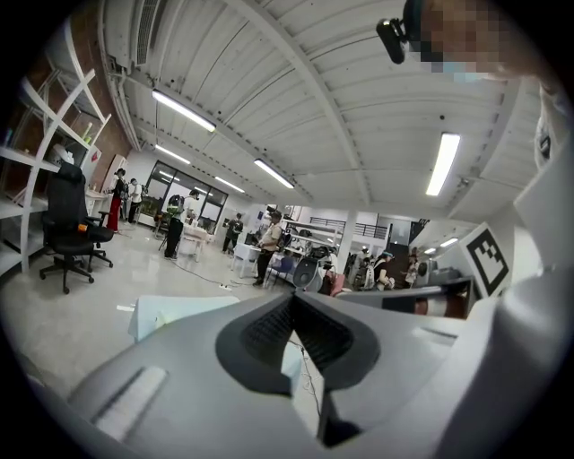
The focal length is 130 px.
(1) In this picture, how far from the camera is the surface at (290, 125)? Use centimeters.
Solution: 188.4 cm.
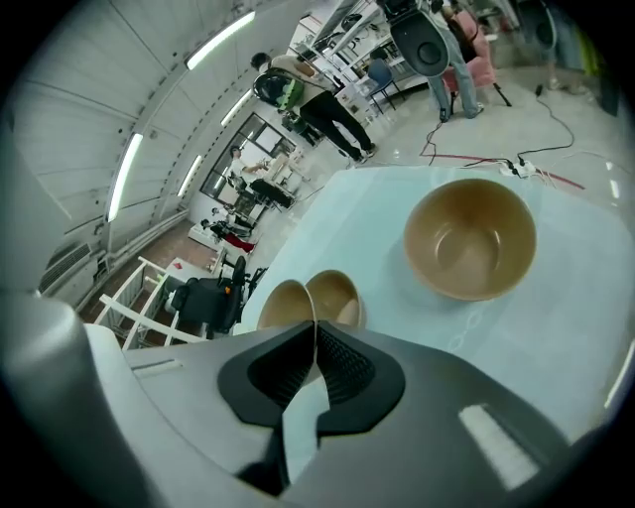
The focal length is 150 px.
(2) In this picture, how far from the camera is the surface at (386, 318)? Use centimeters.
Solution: 16.7 cm.
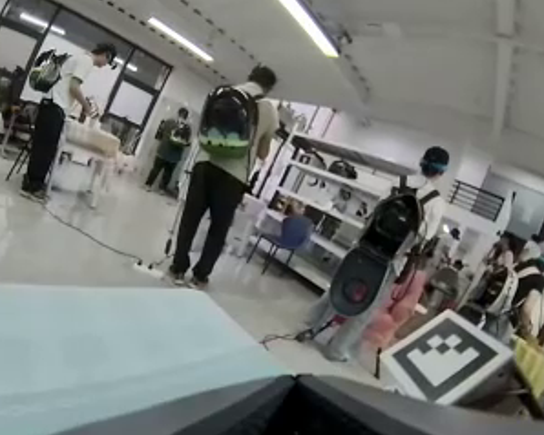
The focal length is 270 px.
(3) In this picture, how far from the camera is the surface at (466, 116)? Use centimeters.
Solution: 301.7 cm.
